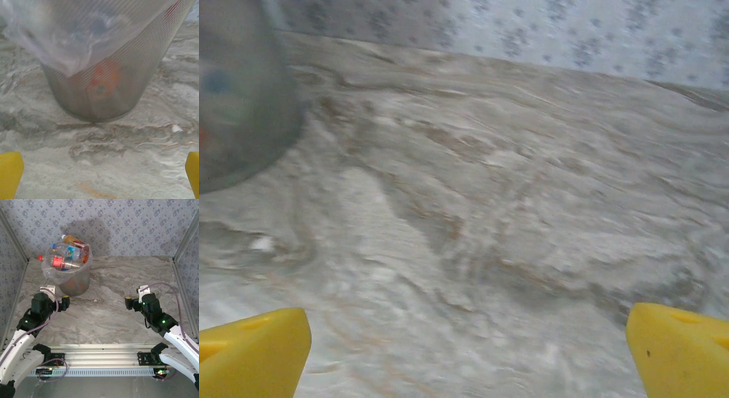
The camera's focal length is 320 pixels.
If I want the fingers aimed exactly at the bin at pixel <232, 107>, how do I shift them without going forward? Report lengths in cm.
left by 23.5 cm, then up by 1.7 cm
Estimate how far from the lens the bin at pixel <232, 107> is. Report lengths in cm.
32.3 cm
